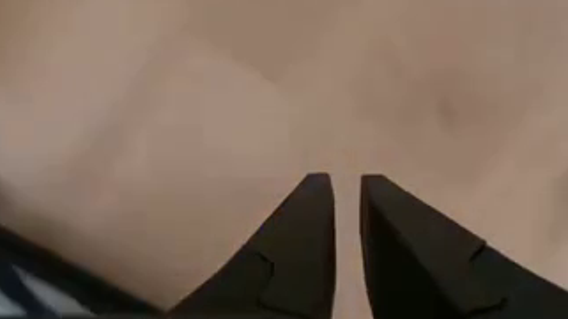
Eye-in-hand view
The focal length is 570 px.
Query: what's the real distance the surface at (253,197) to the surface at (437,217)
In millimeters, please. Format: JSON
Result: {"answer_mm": 171}
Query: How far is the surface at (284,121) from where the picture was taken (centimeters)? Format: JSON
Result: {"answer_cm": 23.9}
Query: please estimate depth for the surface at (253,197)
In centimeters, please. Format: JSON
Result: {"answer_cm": 25.2}
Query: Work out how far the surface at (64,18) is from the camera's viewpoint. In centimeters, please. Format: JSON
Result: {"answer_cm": 21.9}
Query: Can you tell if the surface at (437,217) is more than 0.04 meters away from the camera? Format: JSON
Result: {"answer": true}
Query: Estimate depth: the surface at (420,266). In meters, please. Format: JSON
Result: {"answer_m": 0.072}
